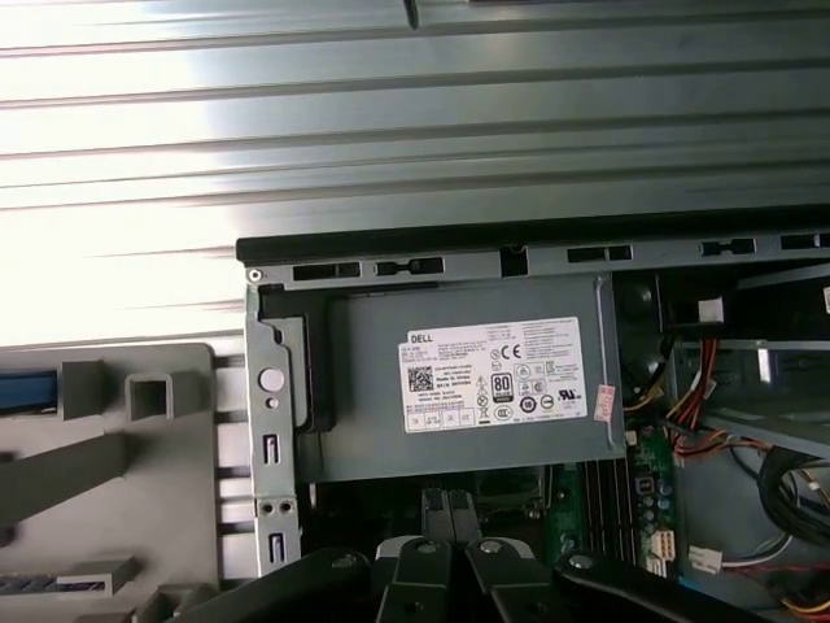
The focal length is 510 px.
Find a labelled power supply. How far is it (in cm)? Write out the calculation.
Pixel: (467, 390)
Opposite edges: (288, 373), (615, 348)
Apparent size = √((615 − 288)² + (373 − 348)²) = 328 px
True size ≈ 13.6 cm
Depth = focal length × true size ÷ apparent size = 510 × 13.6 ÷ 328 = 21.1 cm
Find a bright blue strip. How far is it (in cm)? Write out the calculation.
Pixel: (26, 390)
Opposite edges: (27, 373), (30, 411)
Apparent size = √((30 − 27)² + (411 − 373)²) = 38 px
True size ≈ 2.3 cm
Depth = focal length × true size ÷ apparent size = 510 × 2.3 ÷ 38 = 30.9 cm
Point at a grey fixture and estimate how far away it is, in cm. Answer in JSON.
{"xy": [143, 441], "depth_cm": 36.1}
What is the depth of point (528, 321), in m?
0.218
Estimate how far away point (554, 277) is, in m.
0.216
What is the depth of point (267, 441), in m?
0.198
